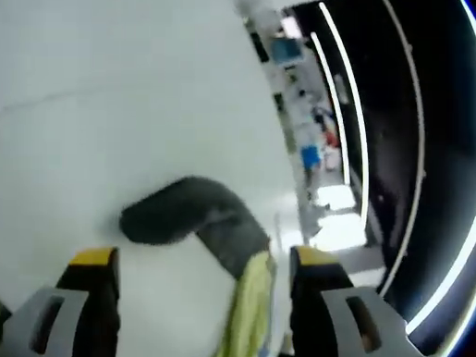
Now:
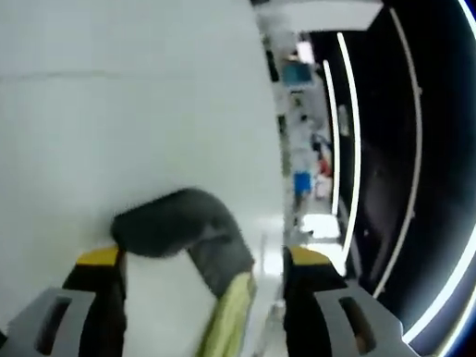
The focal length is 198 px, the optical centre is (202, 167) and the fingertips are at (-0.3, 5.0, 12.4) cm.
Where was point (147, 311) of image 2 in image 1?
[163, 299]
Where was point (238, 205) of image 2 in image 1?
[244, 188]
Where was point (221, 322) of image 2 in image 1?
[243, 304]
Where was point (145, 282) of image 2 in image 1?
[158, 269]
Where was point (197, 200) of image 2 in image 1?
[199, 186]
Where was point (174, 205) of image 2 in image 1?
[177, 194]
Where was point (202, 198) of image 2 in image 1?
[204, 184]
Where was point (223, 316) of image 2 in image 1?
[244, 298]
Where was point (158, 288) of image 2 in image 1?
[173, 274]
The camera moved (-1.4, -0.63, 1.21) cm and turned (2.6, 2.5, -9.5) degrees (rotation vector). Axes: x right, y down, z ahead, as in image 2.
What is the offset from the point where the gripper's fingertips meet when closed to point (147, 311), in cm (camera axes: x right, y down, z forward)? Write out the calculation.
In image 1: (163, 299)
Lens distortion: too large to triangulate
Estimated depth ≈ 15.2 cm
Right of the camera ≈ -5.5 cm
Down from the camera ≈ 14.4 cm
Offset = (right, down, depth) - fingertips = (-5.5, 14.4, 15.2) - (-0.3, 5.0, 12.4) = (-5.2, 9.4, 2.8) cm
Between the fingers? no
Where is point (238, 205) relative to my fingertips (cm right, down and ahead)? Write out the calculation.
In image 1: (244, 188)
Lens distortion: small
Corrected for the turn = (244, 188) rotated by (-2.6, -2.5, 9.5) degrees = (231, 203)
Disparity in x = 231 - 238 = -7 px, too small to triangulate
Estimated depth ≈ 38.2 cm
Right of the camera ≈ 6.9 cm
Down from the camera ≈ 7.7 cm
Offset = (right, down, depth) - fingertips = (6.9, 7.7, 38.2) - (-0.3, 5.0, 12.4) = (7.2, 2.7, 25.8) cm
Between the fingers? no
